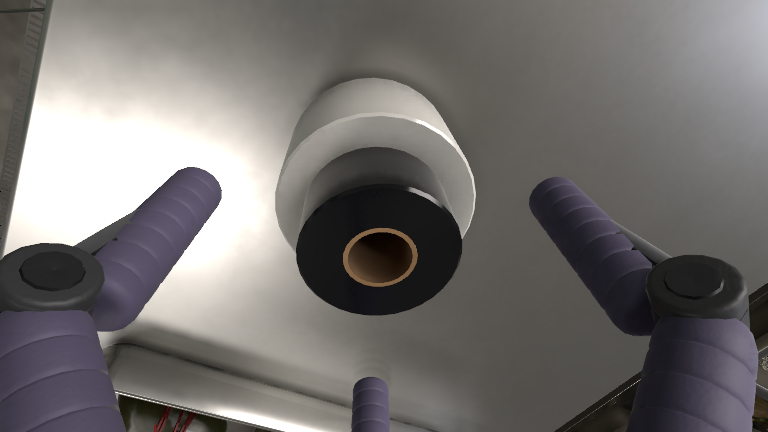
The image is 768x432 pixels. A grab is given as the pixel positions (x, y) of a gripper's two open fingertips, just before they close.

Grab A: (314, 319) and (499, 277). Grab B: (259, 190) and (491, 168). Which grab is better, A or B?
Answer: B

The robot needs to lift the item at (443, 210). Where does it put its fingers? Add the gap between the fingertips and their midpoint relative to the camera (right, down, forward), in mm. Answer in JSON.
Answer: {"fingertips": [[264, 208], [494, 181]], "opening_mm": 90, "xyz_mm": [-1, -8, 155]}

